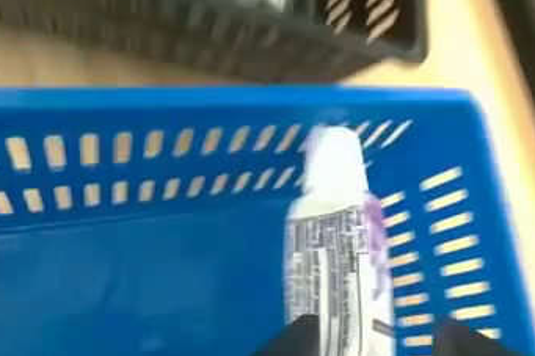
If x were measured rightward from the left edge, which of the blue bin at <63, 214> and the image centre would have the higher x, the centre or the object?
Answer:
the centre
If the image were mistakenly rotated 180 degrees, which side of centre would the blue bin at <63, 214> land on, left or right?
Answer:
right
